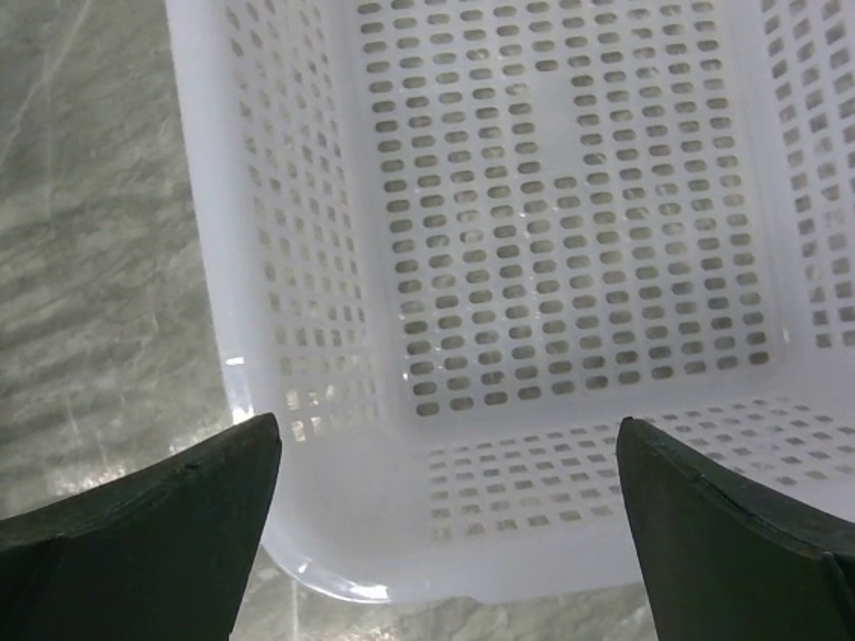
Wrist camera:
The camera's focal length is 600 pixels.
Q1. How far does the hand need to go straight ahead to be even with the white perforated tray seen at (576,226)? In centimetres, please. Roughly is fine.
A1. ~15 centimetres

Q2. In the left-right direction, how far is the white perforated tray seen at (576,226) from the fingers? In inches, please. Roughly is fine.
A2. 2 inches to the right

